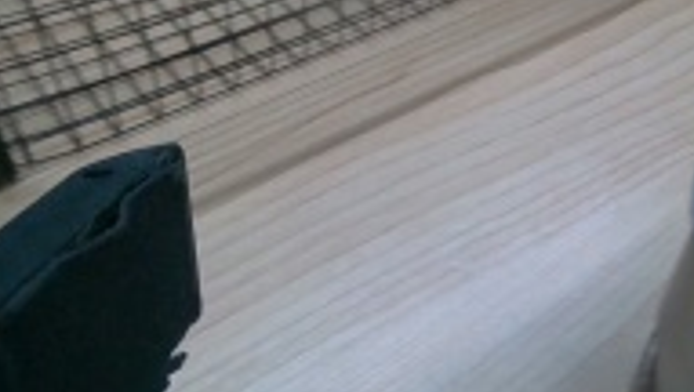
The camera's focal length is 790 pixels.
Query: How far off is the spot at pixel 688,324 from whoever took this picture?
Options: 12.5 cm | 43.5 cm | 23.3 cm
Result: 12.5 cm
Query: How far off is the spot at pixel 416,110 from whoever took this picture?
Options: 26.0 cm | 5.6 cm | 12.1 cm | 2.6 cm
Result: 26.0 cm
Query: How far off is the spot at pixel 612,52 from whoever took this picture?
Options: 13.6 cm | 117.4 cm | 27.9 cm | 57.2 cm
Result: 27.9 cm
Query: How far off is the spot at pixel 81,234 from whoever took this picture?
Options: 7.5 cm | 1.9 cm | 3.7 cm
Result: 7.5 cm
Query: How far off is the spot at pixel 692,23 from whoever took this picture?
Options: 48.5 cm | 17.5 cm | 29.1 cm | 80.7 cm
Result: 29.1 cm
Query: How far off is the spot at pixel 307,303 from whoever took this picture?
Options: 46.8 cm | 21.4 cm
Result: 21.4 cm
